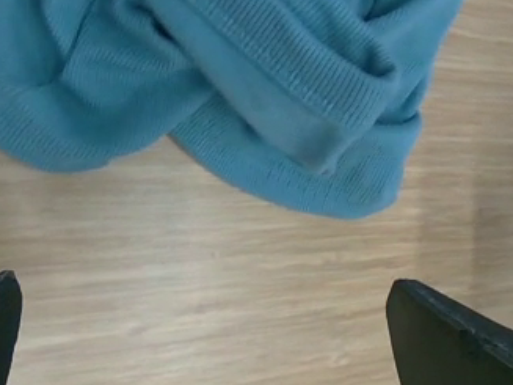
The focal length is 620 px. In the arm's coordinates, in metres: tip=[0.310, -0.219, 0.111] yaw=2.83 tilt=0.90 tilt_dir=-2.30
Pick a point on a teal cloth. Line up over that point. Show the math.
Teal cloth: pixel (258, 11)
Going straight down, the gripper lands at: (93, 245)
Gap right in the picture ≈ 0.035 m
Gap up in the picture ≈ 0.077 m
Picture right, in the arm's axes = (cos(yaw), sin(yaw)) = (cos(2.83), sin(2.83)) = (-0.952, 0.307)
Picture up, in the arm's axes = (-sin(yaw), cos(yaw)) = (-0.307, -0.952)
Move = gap right * picture right + gap up * picture up = 0.035 * (-0.952, 0.307) + 0.077 * (-0.307, -0.952) = (-0.057, -0.063) m
Target = tip + move = (0.310, -0.219) + (-0.057, -0.063) = (0.253, -0.282) m
Distance to move = sqrt((-0.057)^2 + (-0.063)^2) = 0.085 m
Lined up before moving (within 0.02 m)? 0.085 >= 0.02, so no
